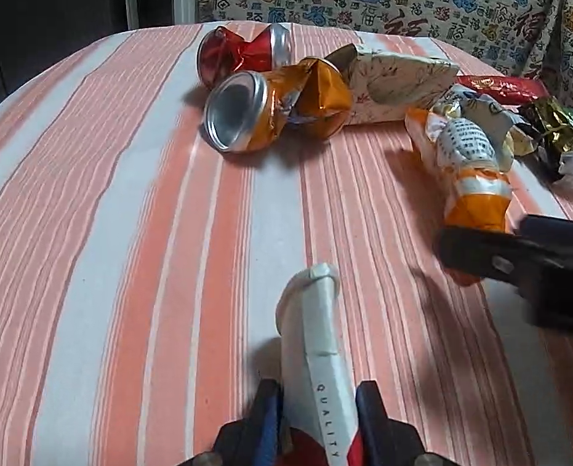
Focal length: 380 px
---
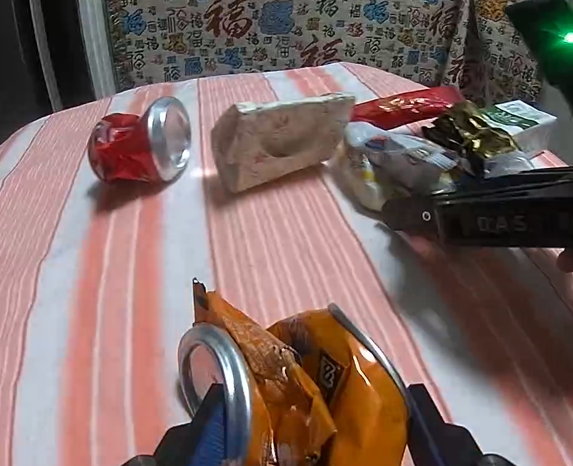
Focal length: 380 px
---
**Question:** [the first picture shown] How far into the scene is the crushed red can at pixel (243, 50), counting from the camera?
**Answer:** About 23.7 cm.

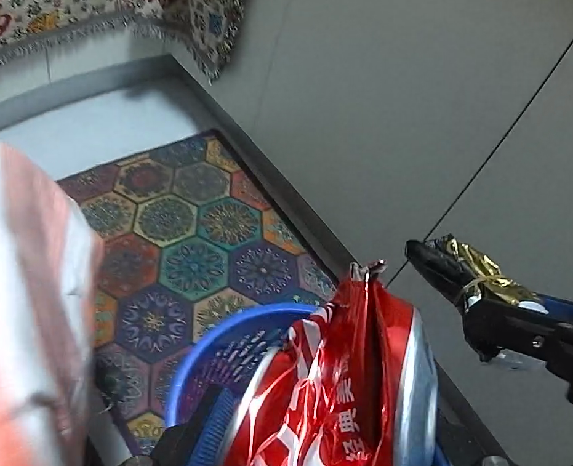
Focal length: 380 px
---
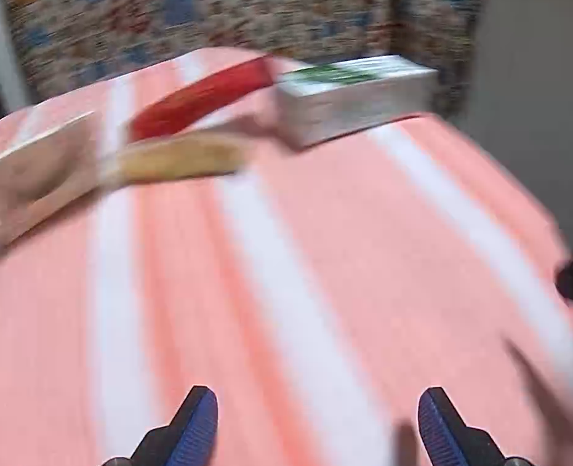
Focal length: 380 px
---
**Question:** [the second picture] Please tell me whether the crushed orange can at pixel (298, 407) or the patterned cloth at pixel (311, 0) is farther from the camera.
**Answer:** The patterned cloth, by depth.

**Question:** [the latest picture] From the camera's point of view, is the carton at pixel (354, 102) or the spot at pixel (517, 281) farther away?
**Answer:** The carton at pixel (354, 102) is farther.

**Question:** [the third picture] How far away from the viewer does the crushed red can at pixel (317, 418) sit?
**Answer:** Its depth is about 9.5 cm.

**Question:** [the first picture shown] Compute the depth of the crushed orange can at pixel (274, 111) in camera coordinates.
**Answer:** It's roughly 20.2 cm from the lens.

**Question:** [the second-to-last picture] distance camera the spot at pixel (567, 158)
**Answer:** I'd say 30.3 cm.

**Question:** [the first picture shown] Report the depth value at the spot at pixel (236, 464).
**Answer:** 7.5 cm, roughly.

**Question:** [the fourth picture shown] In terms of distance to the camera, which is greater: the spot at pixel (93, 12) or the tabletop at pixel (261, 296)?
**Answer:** The spot at pixel (93, 12) is the farther one.

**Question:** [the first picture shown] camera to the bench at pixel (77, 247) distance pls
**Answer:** That's 17.2 cm.

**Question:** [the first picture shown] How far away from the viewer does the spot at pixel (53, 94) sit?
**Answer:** About 29.4 cm.

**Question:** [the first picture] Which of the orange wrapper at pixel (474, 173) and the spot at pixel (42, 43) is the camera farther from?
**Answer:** I'd go with the spot at pixel (42, 43).

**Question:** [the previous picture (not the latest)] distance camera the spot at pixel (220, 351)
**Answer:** Looks like 37.0 cm.

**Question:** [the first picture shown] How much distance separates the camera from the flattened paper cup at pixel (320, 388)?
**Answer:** 9.7 cm.

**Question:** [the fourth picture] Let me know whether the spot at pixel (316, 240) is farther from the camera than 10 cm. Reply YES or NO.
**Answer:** YES.

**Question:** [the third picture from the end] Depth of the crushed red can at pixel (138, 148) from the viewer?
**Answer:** 23.0 cm from the camera.

